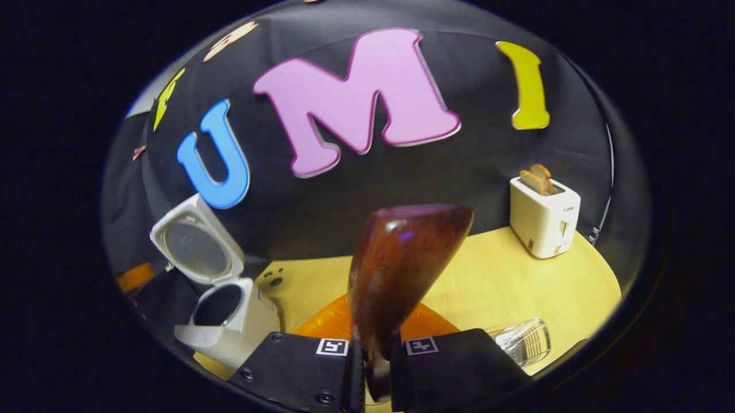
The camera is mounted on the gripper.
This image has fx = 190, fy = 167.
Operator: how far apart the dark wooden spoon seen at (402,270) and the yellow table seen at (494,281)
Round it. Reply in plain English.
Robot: The distance is about 38 centimeters.
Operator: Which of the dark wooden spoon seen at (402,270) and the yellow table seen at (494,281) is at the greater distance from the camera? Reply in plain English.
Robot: the yellow table
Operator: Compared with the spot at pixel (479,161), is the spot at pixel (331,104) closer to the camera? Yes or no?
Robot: Yes
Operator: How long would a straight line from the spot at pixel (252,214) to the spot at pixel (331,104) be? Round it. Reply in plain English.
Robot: approx 39 centimeters
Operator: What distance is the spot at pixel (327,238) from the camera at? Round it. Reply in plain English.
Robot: Maybe 51 centimeters.
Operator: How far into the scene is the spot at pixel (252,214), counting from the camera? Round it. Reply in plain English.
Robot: About 45 centimeters.
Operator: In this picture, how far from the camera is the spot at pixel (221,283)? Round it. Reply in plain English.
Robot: Approximately 33 centimeters.
